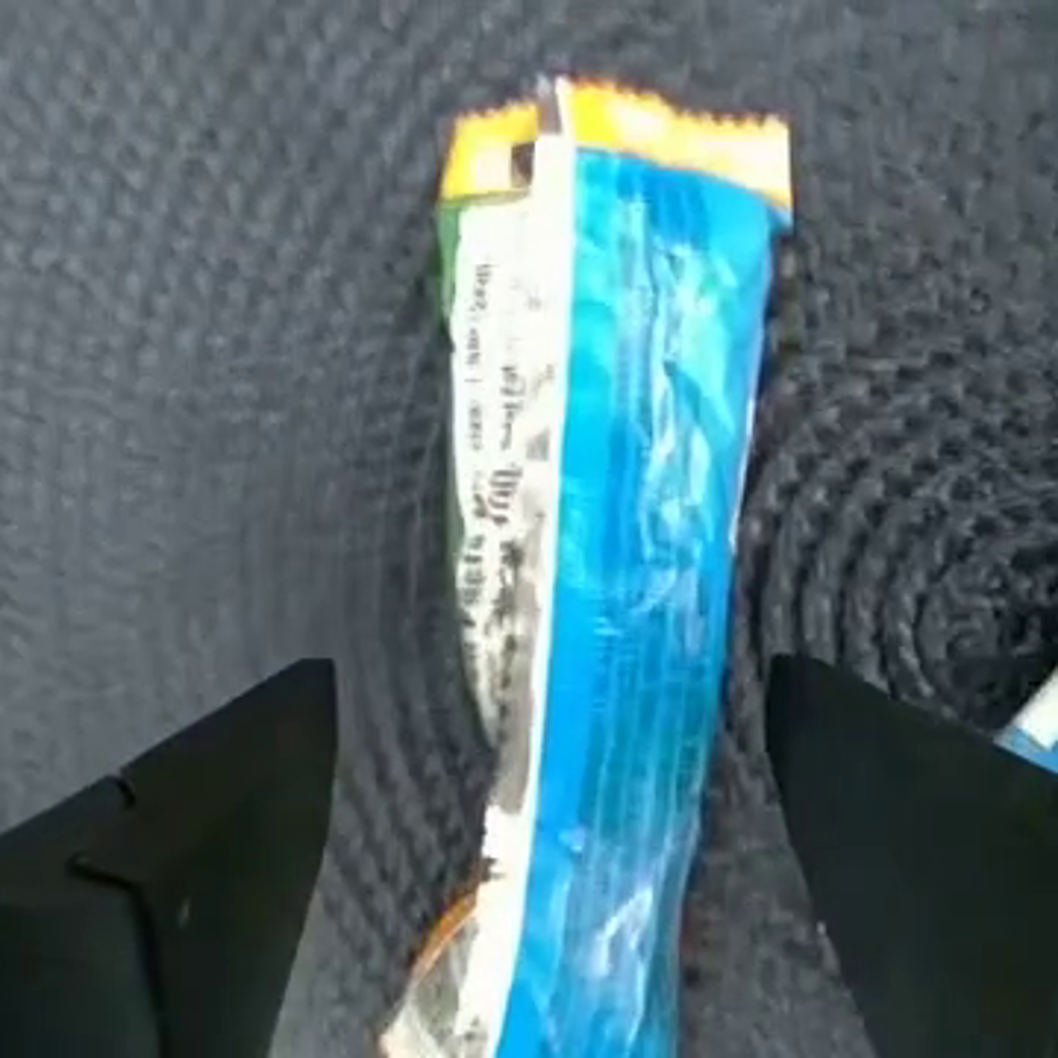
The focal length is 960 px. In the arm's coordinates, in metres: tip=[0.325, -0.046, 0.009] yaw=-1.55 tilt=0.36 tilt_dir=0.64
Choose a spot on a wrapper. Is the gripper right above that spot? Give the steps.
Wrapper: at (618, 192)
Going straight down, the gripper lands at: (559, 704)
Error right in the picture ≈ 0.007 m
Error up in the picture ≈ 0.055 m
Picture right, in the arm's axes = (cos(yaw), sin(yaw)) = (cos(-1.55), sin(-1.55)) = (0.021, -1.000)
Picture up, in the arm's axes = (-sin(yaw), cos(yaw)) = (1.000, 0.021)
Move = error right × picture right + error up × picture up = 0.007 × (0.021, -1.000) + 0.055 × (1.000, 0.021) = (0.055, -0.006) m
Goal = tip + move = (0.325, -0.046) + (0.055, -0.006) = (0.380, -0.052) m
Distance to move = √(0.055² + (-0.006)²) = 0.055 m
Lined up (within 0.02 m)? 0.055 ≥ 0.02, so no
